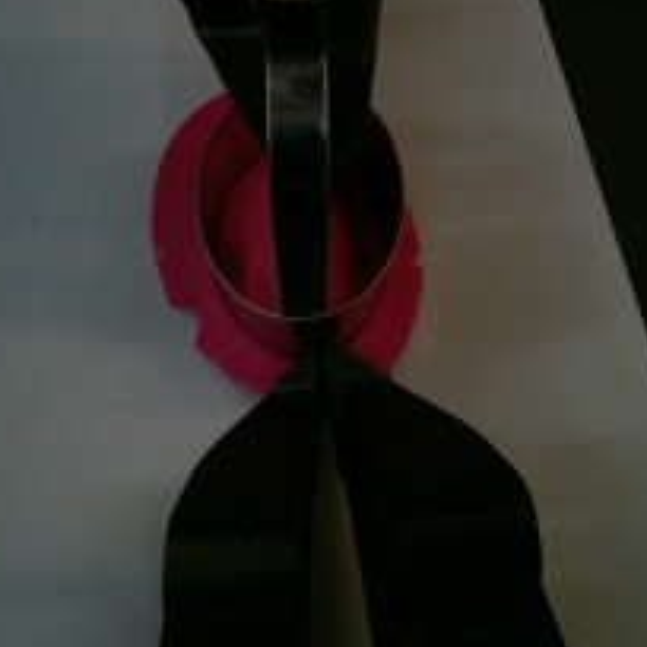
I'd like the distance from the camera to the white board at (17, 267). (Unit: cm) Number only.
16
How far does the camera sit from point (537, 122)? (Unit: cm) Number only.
19
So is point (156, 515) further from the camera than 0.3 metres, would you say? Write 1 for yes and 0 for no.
0
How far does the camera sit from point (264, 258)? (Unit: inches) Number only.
6
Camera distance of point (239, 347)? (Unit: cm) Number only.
14
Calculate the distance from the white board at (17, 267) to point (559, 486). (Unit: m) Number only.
0.18
